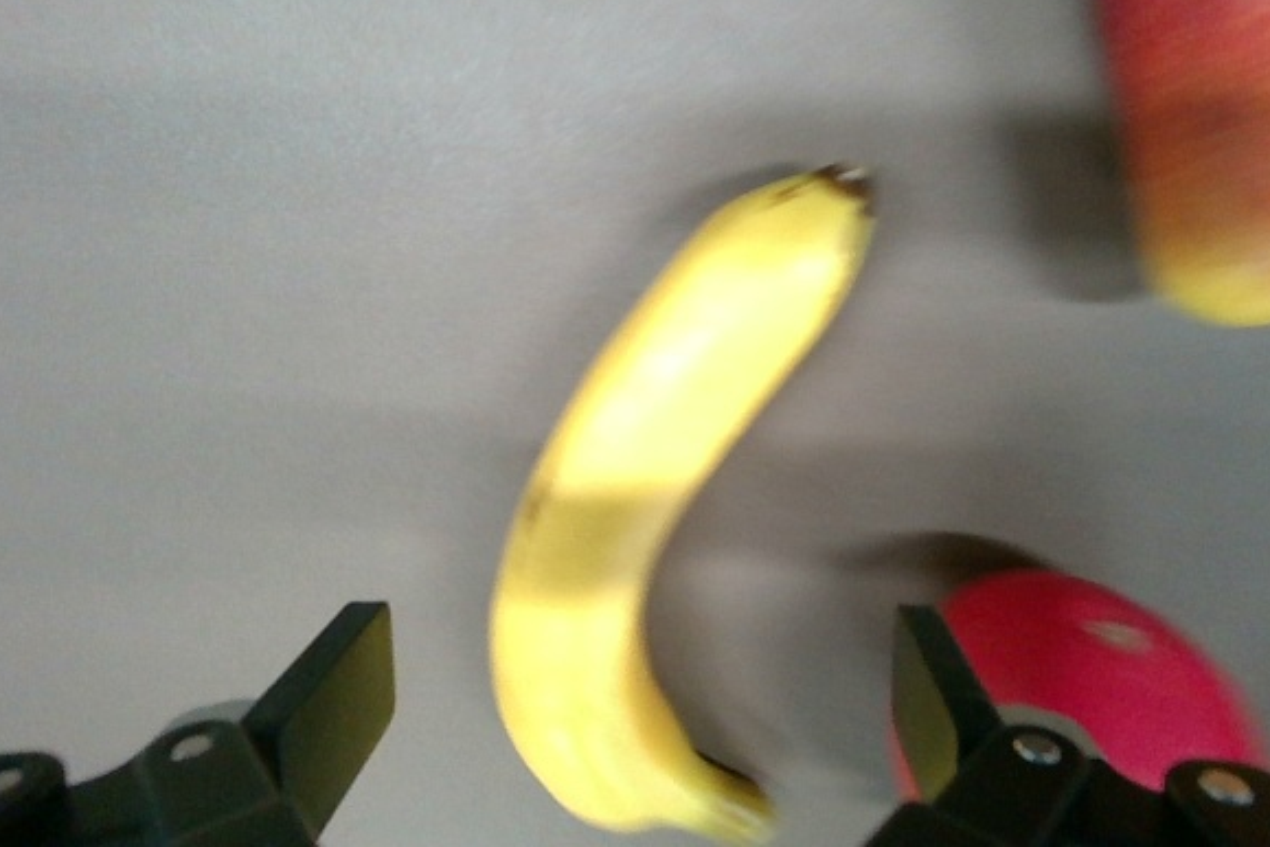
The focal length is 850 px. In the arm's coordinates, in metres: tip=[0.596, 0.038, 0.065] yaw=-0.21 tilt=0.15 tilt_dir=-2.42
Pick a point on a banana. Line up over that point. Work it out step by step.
Banana: at (645, 518)
Going straight down, the gripper lands at: (668, 550)
Offset right in the picture ≈ -0.004 m
Offset up in the picture ≈ 0.010 m
Picture right, in the arm's axes = (cos(yaw), sin(yaw)) = (cos(-0.21), sin(-0.21)) = (0.978, -0.208)
Picture up, in the arm's axes = (-sin(yaw), cos(yaw)) = (0.208, 0.978)
Move = offset right × picture right + offset up × picture up = -0.004 × (0.978, -0.208) + 0.010 × (0.208, 0.978) = (-0.002, 0.011) m
Goal = tip + move = (0.596, 0.038) + (-0.002, 0.011) = (0.594, 0.049) m
Length of the move = √((-0.002)² + 0.011²) = 0.011 m
Lined up already (within 0.02 m)? 0.011 < 0.02, so yes
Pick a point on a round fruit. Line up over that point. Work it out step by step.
Round fruit: at (1084, 672)
Going straight down, the gripper lands at: (668, 550)
Offset right in the picture ≈ 0.091 m
Offset up in the picture ≈ -0.014 m
Picture right, in the arm's axes = (cos(yaw), sin(yaw)) = (cos(-0.21), sin(-0.21)) = (0.978, -0.208)
Picture up, in the arm's axes = (-sin(yaw), cos(yaw)) = (0.208, 0.978)
Move = offset right × picture right + offset up × picture up = 0.091 × (0.978, -0.208) + (-0.014) × (0.208, 0.978) = (0.086, -0.033) m
Goal = tip + move = (0.596, 0.038) + (0.086, -0.033) = (0.682, 0.005) m
Length of the move = √(0.086² + (-0.033)²) = 0.092 m
Lined up already (within 0.02 m)? 0.092 ≥ 0.02, so no
